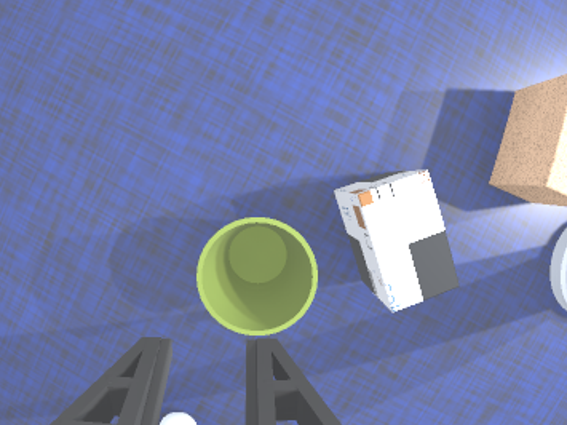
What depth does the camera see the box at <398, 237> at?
284 millimeters.
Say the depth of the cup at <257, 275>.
372 millimeters.
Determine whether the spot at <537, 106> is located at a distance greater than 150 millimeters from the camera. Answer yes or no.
Yes.
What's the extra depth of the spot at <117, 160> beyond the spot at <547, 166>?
68 millimeters.
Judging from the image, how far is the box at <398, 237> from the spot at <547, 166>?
115 millimeters.
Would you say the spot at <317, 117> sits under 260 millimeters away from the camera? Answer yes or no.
No.
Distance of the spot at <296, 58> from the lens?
366 millimeters.
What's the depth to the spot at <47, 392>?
375 millimeters.
